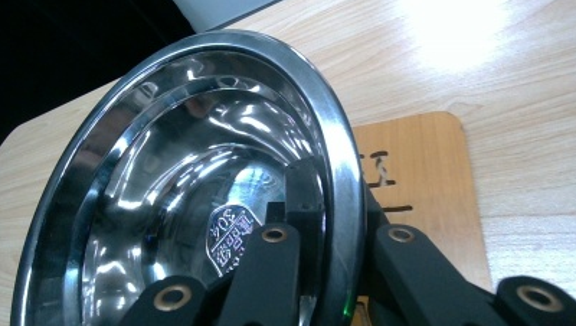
Give a pixel on the small wooden board, and its distance along the optical axis in centimeters. 425,183, 15 centimeters
Does pixel 390,173 lie beyond 9.1 centimeters of the camera? Reply YES or NO. YES
Pixel 465,175 and pixel 360,85: which is further from the camera? pixel 360,85
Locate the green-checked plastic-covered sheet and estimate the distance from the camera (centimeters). not found
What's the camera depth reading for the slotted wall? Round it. no slotted wall visible
